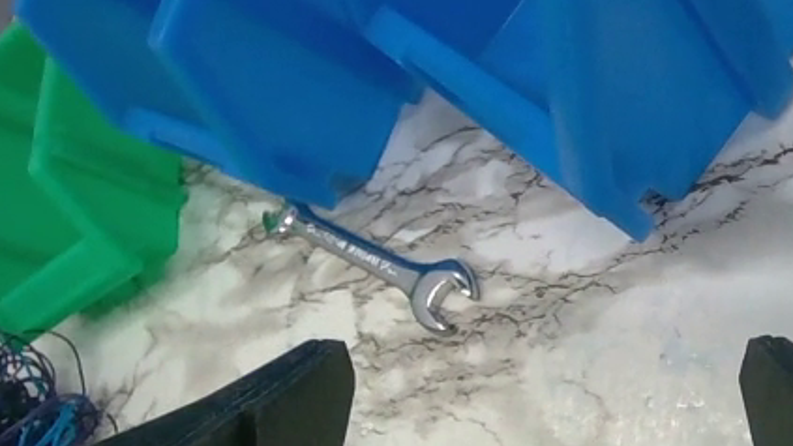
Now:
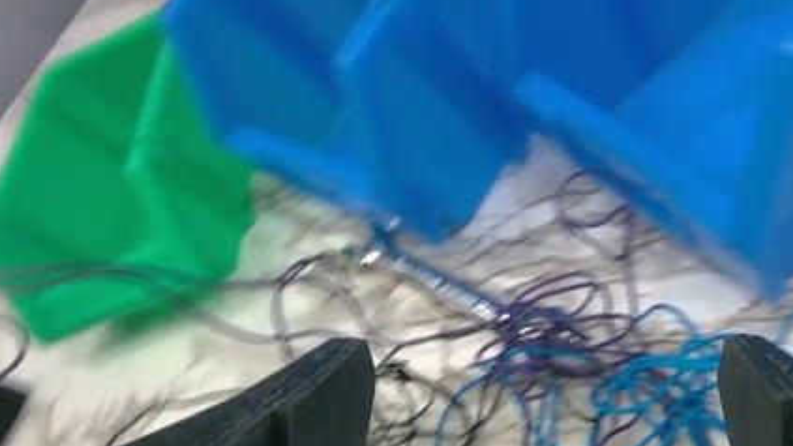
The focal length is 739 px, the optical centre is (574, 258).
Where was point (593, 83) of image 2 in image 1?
[463, 5]
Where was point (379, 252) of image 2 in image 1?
[292, 217]
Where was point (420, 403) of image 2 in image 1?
hidden
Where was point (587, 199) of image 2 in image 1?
[477, 136]
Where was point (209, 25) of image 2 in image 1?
[67, 8]
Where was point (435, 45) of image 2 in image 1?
[266, 0]
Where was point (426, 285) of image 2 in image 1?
[335, 249]
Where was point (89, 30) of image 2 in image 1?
hidden
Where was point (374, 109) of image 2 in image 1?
[205, 86]
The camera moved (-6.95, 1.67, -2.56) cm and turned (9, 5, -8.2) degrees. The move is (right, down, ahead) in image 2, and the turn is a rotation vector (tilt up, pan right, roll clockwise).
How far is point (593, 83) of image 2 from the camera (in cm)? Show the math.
Match in image 1: (463, 5)
Lens distortion: small
With the camera's turn undone = (463, 5) rotated by (-9, -5, 8.2) degrees = (431, 109)
Parallax in x = 431 − 593 = -162 px
Pixels from centre = 431 − 574 = -143 px
Depth = (focal length × move right − pixels from centre × move ahead) ÷ parallax = (739 × (-6.95) − (-143) × (-2.56)) ÷ (-162) = (-5136.05 − 366.08) ÷ (-162) = -5502.13 ÷ (-162) = 34.0 cm
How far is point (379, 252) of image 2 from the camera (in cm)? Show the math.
Match in image 1: (292, 217)
Lens distortion: small
With the camera's turn undone = (292, 217) rotated by (-9, -5, 8.2) degrees = (216, 288)
Parallax in x = 216 − 379 = -163 px
Pixels from centre = 216 − 574 = -358 px
Depth = (focal length × move right − pixels from centre × move ahead) ÷ parallax = (739 × (-6.95) − (-358) × (-2.56)) ÷ (-163) = (-5136.05 − 916.48) ÷ (-163) = -6052.53 ÷ (-163) = 37.1 cm
